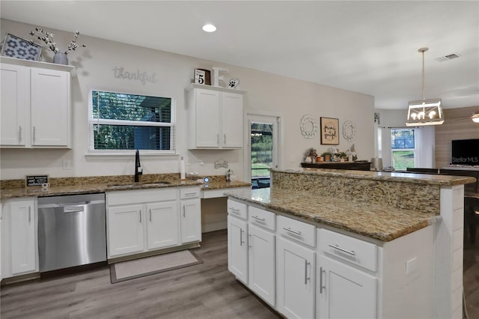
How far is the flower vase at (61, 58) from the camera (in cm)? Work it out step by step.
Edge pixels: (52, 58), (68, 58)
True size ≈ 17.9 cm
Apparent size = 68 - 52 = 16 px
Focal length ≈ 250 px
Distance from the camera = focal length * true size / apparent size = 250 * 17.9 / 16 = 279.7 cm
